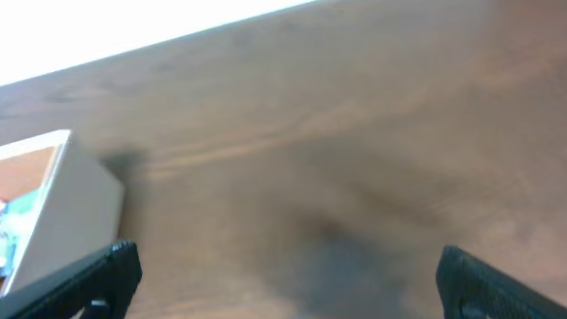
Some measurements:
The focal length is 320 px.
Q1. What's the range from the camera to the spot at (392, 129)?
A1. That's 36.6 cm.

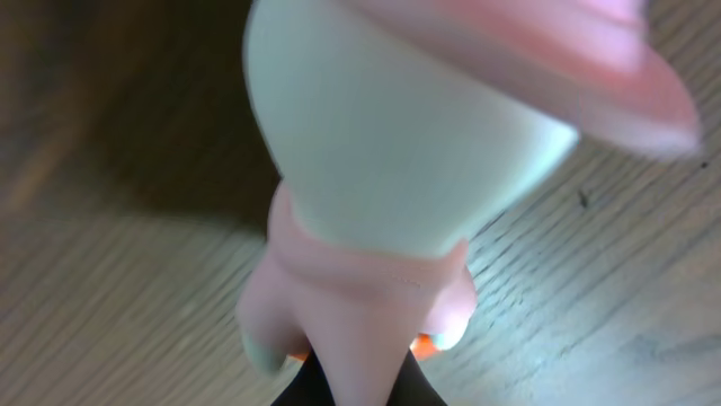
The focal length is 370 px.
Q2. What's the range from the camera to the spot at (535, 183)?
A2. That's 10.8 cm.

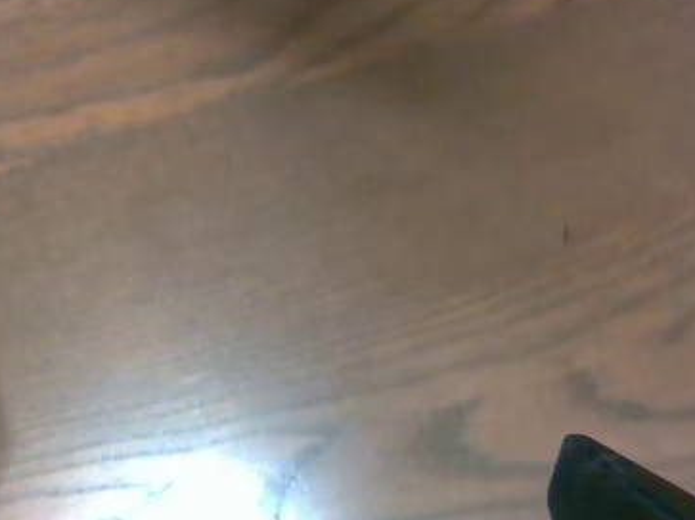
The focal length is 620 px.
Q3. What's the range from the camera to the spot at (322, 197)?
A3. That's 32.1 cm.

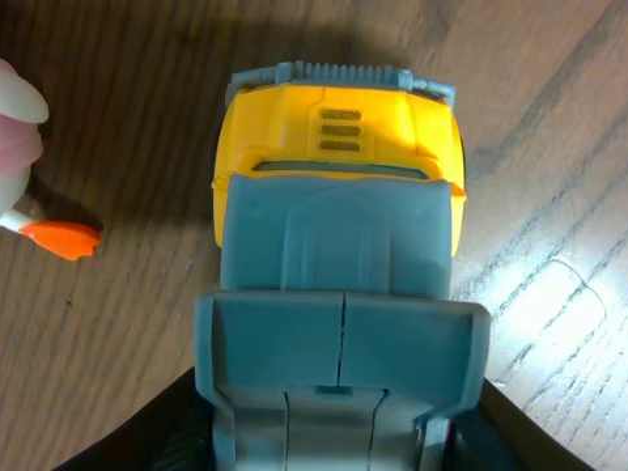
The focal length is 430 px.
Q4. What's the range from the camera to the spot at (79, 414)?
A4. That's 16.2 cm.

